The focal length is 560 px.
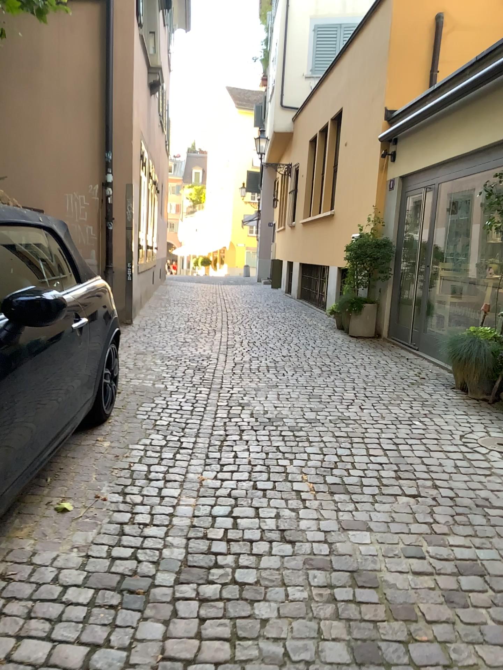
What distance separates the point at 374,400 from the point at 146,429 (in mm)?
1972

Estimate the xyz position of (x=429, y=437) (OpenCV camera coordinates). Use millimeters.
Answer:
(1228, 751, 3814)

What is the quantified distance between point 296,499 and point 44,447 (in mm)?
1268

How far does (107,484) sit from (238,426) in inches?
50.0

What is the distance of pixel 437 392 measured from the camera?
16.4 feet

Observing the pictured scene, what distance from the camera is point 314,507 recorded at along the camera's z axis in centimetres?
278

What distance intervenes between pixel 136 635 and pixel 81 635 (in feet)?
0.59

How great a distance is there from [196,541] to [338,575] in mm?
630

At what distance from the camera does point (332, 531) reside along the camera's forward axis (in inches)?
100

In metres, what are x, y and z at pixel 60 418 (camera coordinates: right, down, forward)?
(-0.92, 0.44, 2.70)

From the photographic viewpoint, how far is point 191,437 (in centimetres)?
377

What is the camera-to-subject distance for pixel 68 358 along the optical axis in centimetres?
271

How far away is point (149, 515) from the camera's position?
265cm

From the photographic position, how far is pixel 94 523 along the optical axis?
2535 millimetres

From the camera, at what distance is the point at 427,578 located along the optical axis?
220cm

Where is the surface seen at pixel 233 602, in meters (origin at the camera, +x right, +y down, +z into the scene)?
(-0.06, 1.00, 2.02)

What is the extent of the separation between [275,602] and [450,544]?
898 millimetres

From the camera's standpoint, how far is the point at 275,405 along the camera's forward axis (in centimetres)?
454
